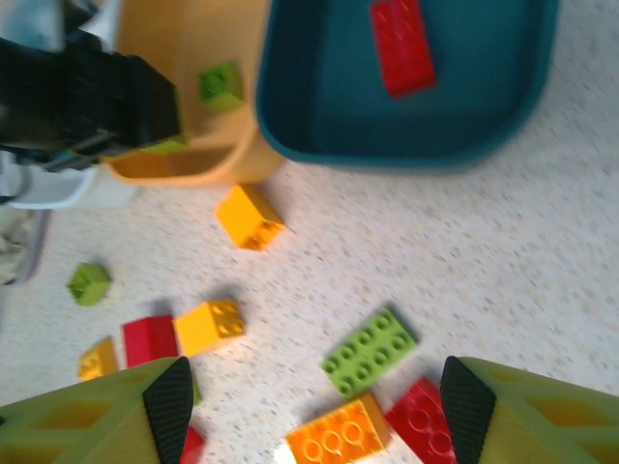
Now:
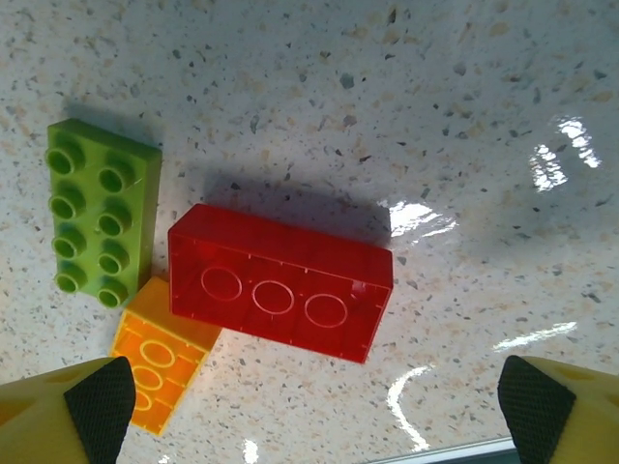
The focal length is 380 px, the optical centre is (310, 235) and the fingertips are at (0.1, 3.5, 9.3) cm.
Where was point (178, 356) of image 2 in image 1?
[362, 440]
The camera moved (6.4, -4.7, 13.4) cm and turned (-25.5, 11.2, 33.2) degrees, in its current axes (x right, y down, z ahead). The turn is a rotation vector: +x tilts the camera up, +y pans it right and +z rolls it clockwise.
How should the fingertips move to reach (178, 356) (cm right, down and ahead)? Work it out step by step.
Match in image 1: (362, 440)
Lens distortion: small
With the camera's turn undone = (362, 440) rotated by (25.5, -11.2, -33.2) degrees = (334, 227)
Parallax in x = 334 − 178 = 156 px
Pixels from centre = 334 − 310 = 24 px
Depth = (focal length × move right − pixels from centre × move ahead) / parallax = (380 × 6.4 − 24 × 13.4) / 156 = (2432 − 321.6) / 156 = 2110.4 / 156 = 13.5 cm
Right of the camera = (x − centre x) × depth / focal length = (178 − 310) × 13.5 / 380 = -4.7 cm
Down from the camera = (y − centre y) × depth / focal length = (356 − 235) × 13.5 / 380 = 4.3 cm
From the fingertips = (right, down, depth) − fingertips = (-4.7, 4.3, 13.5) − (0.1, 3.5, 9.3) = (-4.8, 0.8, 4.2) cm
Would the fingertips close on that exact spot? no
